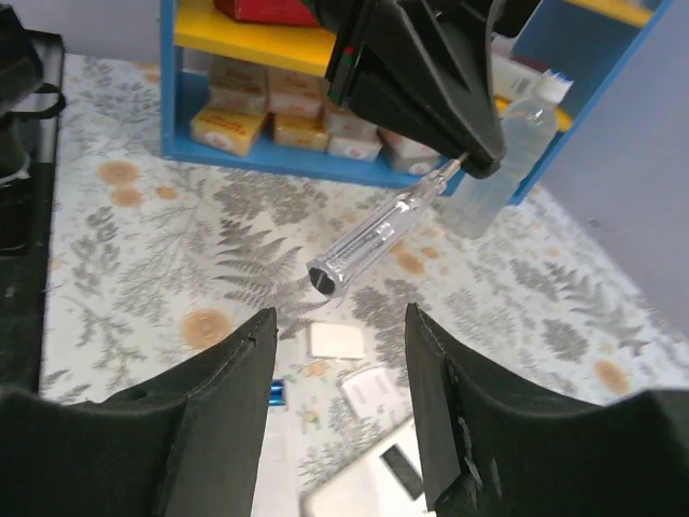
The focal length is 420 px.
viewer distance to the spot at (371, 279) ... 448 millimetres
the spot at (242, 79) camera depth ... 520 millimetres
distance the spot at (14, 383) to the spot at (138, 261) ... 131 millimetres
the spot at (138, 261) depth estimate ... 376 millimetres
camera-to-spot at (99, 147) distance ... 462 millimetres
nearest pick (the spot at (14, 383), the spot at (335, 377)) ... The spot at (14, 383)
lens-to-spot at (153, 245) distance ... 393 millimetres
